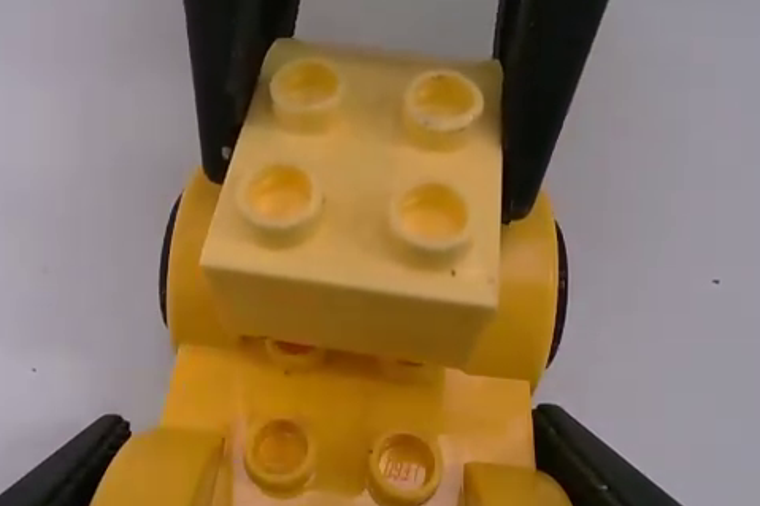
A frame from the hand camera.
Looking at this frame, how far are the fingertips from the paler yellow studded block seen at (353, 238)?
Approximately 1.6 in.
